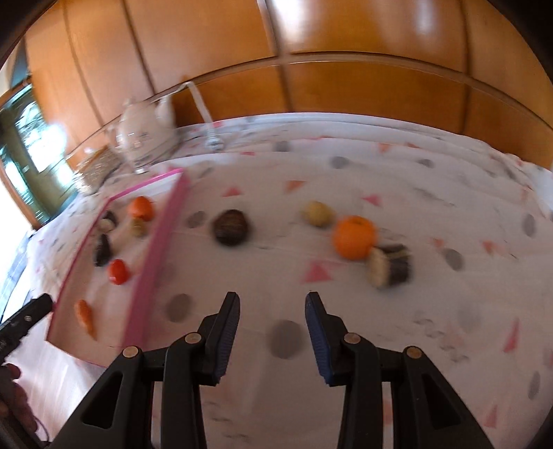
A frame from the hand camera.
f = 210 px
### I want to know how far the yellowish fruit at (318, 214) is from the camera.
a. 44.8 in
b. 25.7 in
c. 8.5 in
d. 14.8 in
c. 8.5 in

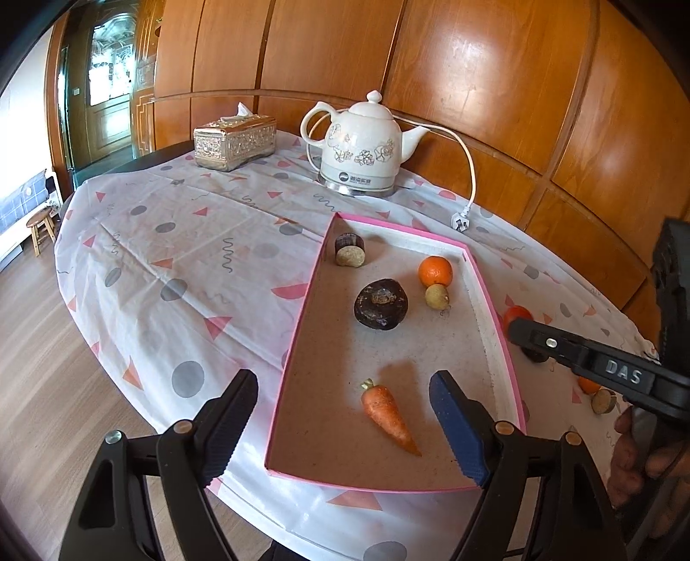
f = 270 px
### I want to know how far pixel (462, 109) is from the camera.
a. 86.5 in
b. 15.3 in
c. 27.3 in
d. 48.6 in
b. 15.3 in

